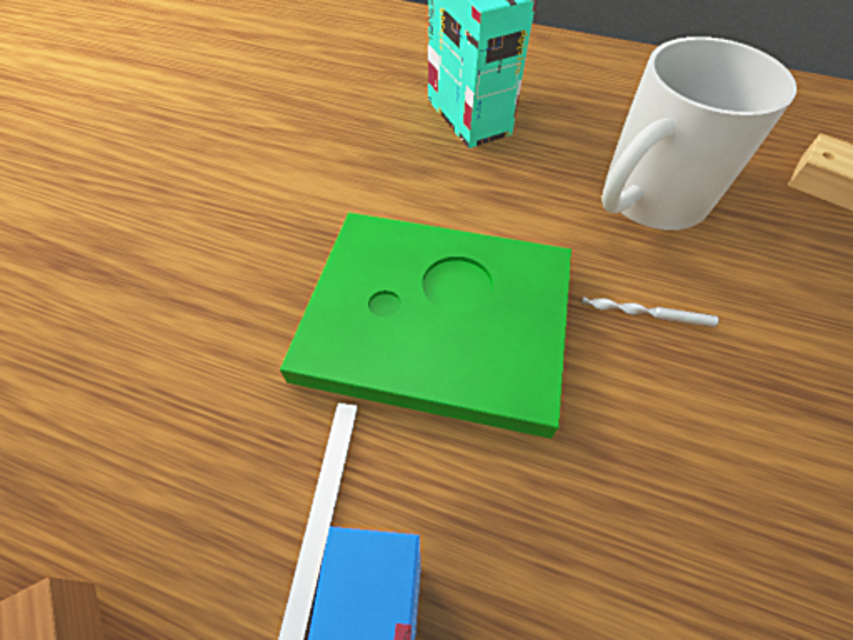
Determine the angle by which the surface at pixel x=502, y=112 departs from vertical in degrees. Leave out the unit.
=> 0
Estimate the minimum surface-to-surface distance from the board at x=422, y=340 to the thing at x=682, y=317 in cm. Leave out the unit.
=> 1.1
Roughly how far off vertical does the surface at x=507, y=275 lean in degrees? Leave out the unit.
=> 90
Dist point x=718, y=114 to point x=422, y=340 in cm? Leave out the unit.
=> 19.0
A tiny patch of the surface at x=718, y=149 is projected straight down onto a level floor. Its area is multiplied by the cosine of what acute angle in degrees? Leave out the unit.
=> 89
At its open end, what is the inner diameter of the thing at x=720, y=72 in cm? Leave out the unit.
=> 7.1
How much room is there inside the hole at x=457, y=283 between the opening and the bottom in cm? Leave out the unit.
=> 0.4
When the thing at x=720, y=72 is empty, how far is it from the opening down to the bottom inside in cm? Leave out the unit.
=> 8.3
